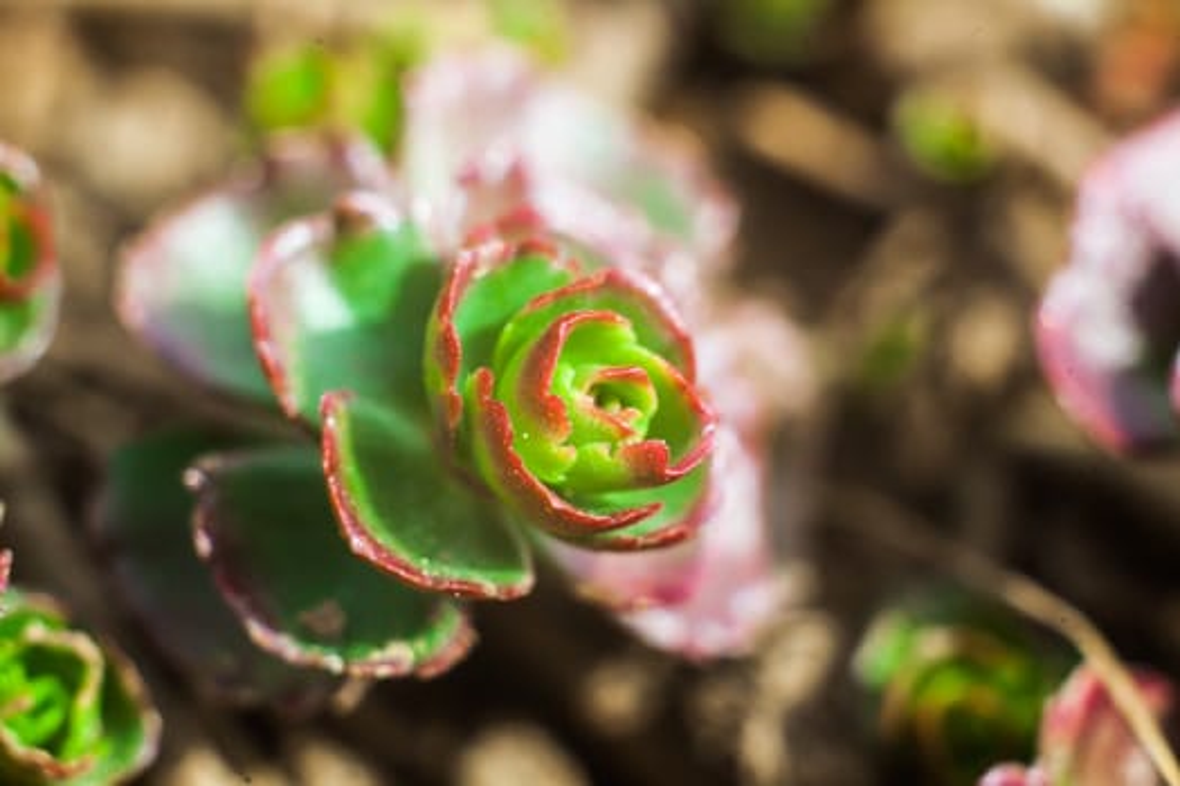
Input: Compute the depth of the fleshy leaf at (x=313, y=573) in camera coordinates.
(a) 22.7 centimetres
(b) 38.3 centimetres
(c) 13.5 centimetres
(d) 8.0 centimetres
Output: c
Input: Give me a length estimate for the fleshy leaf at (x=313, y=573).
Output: 1.8 centimetres.
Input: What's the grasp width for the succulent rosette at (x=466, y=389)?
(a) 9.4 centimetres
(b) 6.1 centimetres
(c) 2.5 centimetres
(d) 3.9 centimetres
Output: d
